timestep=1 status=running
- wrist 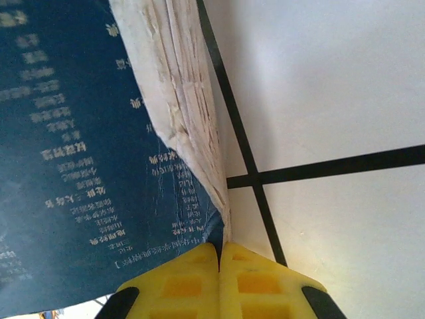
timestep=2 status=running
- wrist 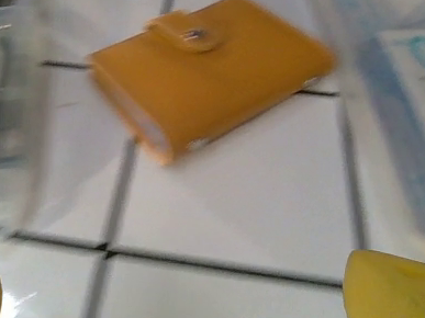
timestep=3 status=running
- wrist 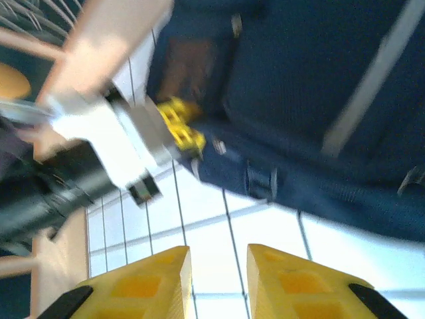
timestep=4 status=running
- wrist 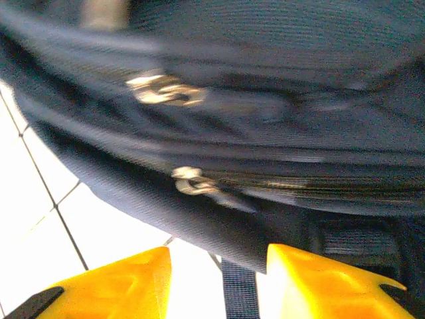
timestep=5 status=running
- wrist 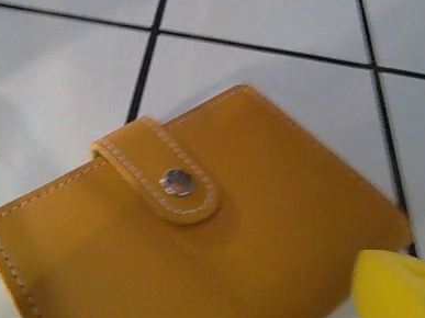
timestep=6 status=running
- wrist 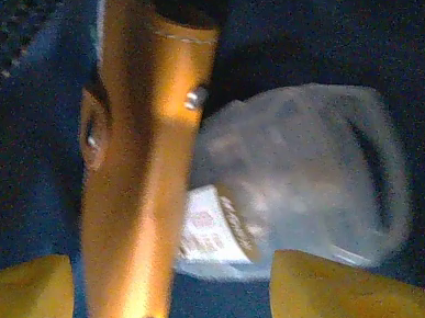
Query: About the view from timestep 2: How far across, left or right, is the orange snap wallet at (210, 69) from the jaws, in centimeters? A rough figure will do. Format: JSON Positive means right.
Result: {"right_cm": 2}
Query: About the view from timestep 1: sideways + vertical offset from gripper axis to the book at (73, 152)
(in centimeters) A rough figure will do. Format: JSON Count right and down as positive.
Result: {"right_cm": -4, "down_cm": -4}
